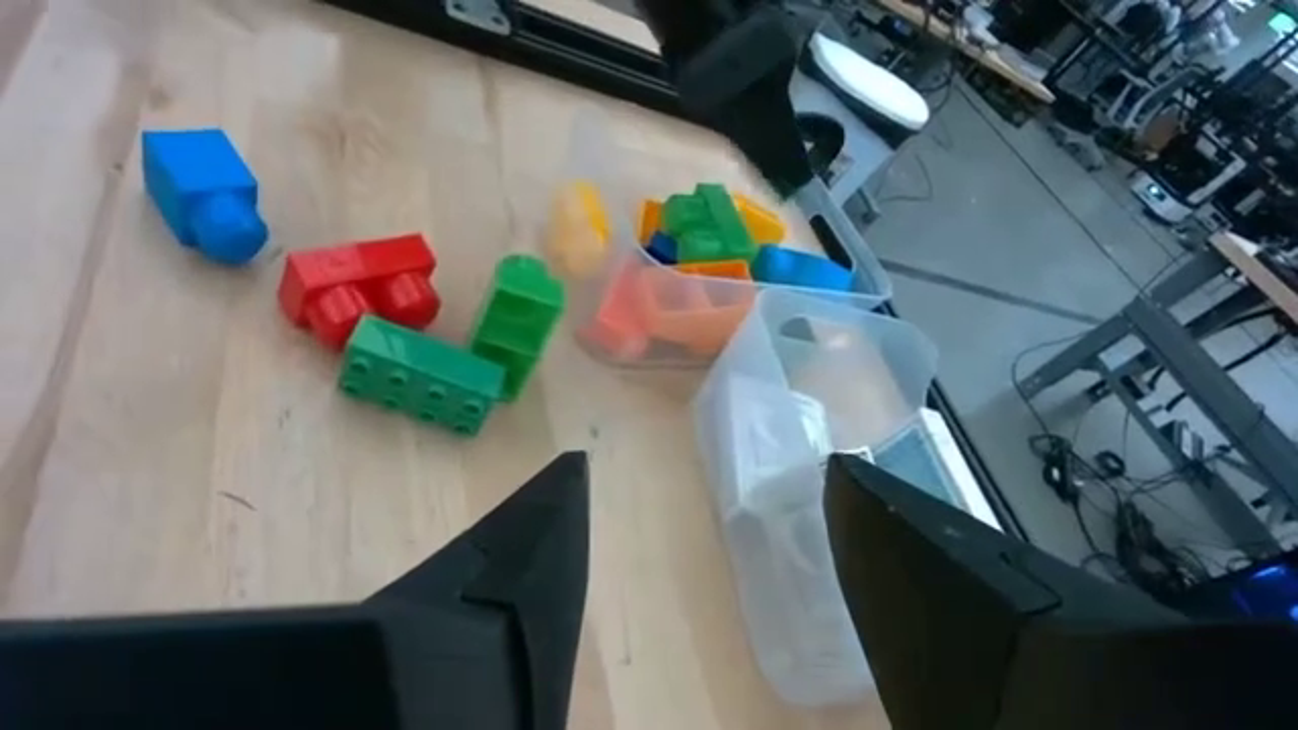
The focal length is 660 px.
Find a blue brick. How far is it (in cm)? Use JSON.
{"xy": [199, 183], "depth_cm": 27.3}
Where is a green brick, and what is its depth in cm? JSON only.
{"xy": [412, 374], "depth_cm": 27.3}
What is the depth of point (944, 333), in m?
2.600
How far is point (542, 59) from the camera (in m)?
0.525
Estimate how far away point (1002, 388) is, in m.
2.557
